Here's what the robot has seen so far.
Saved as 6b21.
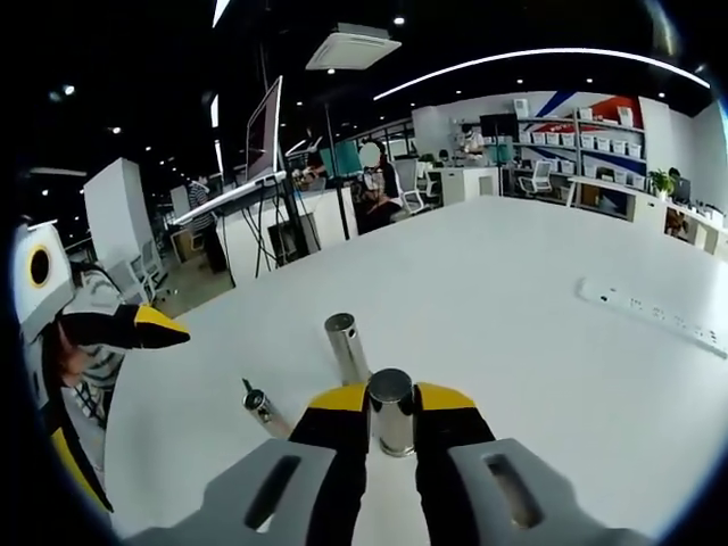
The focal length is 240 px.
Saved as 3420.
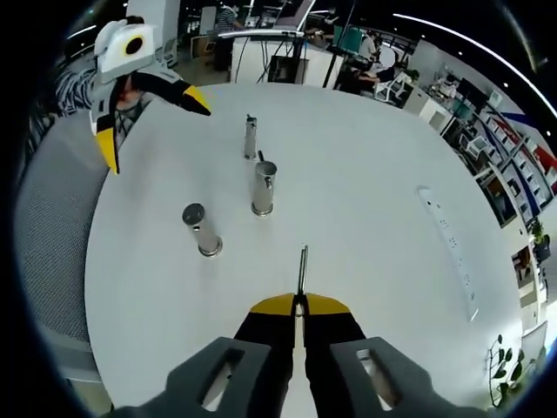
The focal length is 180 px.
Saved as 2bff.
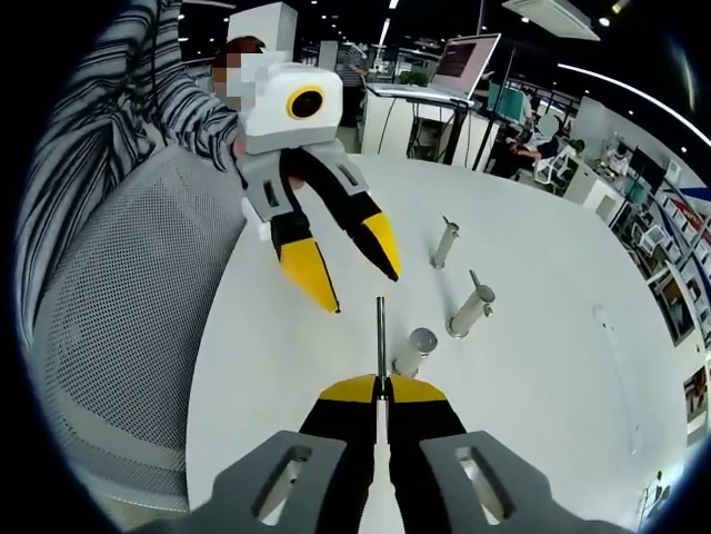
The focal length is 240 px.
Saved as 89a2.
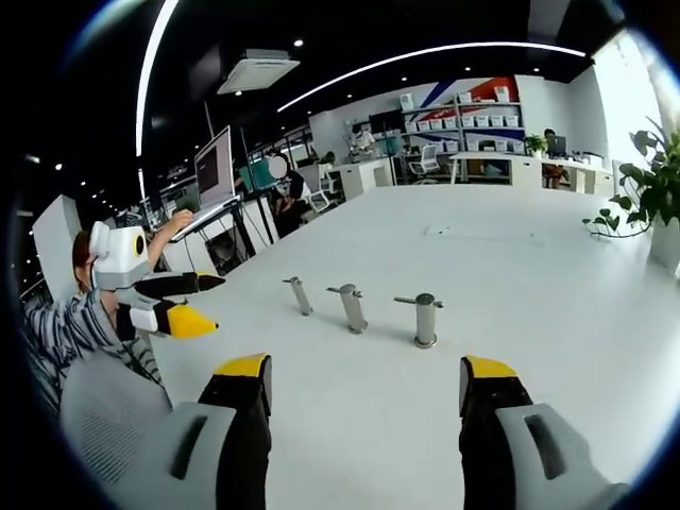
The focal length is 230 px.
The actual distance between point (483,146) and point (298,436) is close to 5100 millimeters.
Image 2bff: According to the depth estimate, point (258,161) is 144 millimeters from the camera.
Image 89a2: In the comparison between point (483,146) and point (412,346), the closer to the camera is point (412,346).
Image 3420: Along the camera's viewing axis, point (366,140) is 357 millimeters out.
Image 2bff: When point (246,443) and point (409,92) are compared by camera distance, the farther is point (409,92).
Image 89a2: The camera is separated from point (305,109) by 4986 millimeters.
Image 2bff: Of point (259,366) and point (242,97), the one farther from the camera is point (259,366).
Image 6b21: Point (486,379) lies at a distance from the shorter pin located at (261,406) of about 153 millimeters.
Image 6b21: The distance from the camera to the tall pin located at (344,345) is 145 millimeters.
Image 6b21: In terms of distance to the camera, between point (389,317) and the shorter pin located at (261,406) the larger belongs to point (389,317).
